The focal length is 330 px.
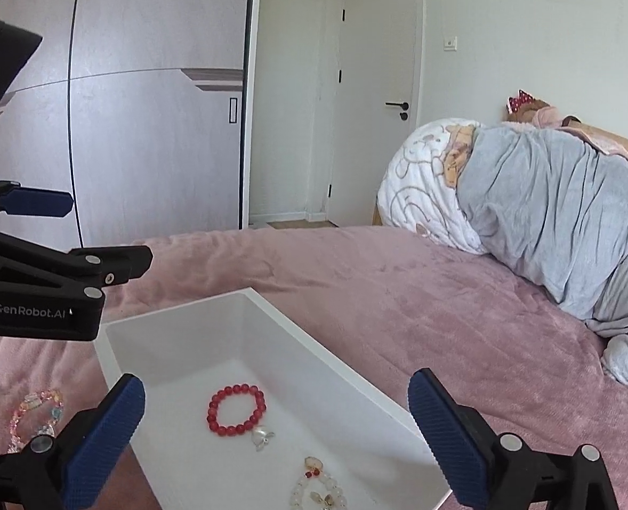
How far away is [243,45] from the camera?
1458 mm

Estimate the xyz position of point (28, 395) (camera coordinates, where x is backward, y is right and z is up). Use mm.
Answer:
(-241, -324, -157)

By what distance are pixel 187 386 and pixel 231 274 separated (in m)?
0.238

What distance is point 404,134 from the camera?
6.130 ft

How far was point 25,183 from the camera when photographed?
115.4cm

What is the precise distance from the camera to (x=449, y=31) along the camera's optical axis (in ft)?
4.520

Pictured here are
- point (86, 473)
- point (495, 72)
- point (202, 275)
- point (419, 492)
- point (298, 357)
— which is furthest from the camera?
point (495, 72)

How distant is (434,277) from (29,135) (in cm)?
181.9

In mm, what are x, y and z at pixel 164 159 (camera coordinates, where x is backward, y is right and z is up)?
(-1499, -748, 504)

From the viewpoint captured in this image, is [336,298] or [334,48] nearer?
[336,298]

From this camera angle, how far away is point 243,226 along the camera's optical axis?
189.6 centimetres

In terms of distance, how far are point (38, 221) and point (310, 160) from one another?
6.583ft

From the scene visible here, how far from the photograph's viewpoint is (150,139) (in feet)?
4.667

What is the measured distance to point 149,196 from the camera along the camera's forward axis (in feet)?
5.007

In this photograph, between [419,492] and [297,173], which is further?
[297,173]

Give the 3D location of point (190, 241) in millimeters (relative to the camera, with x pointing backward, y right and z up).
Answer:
(-592, -233, 29)

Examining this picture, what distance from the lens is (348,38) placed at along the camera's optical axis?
2.123m

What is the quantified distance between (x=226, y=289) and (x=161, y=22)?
1527 millimetres

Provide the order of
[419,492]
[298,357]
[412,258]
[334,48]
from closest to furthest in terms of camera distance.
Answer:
[419,492] → [298,357] → [412,258] → [334,48]

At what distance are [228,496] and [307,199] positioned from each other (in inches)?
102.02

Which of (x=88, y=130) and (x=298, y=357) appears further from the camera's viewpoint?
(x=88, y=130)

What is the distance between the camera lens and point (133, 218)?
1.521 metres

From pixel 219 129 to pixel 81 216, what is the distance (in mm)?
863
